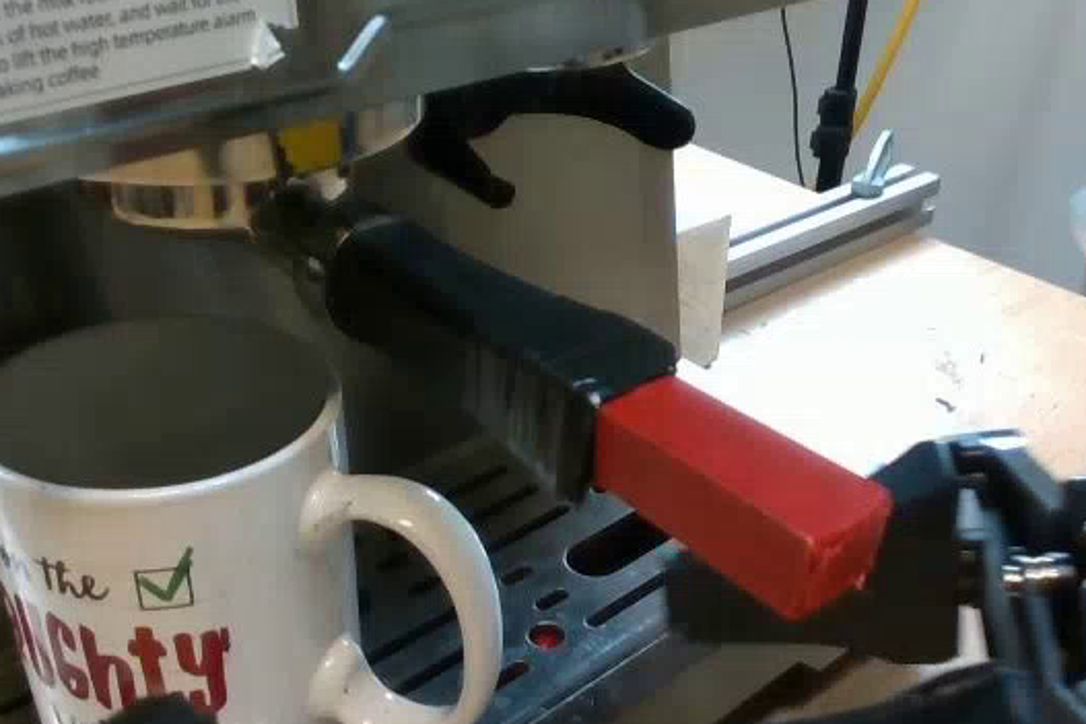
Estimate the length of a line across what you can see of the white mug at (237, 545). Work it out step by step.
Real size ≈ 9.7 cm
Edge pixels: (9, 610), (431, 490)
Size in pixels = sqrt((431 - 9)^2 + (610 - 490)^2) = 439 px
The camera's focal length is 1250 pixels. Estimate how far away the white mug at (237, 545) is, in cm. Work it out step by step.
Distance from the camera = focal length * real size / size in pixels = 1250 * 9.7 / 439 = 27.6 cm
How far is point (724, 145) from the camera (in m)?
1.521
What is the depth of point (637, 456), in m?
0.199
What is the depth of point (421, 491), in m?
0.276
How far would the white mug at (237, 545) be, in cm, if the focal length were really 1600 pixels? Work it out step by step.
Distance from the camera = focal length * real size / size in pixels = 1600 * 9.7 / 439 = 35.4 cm
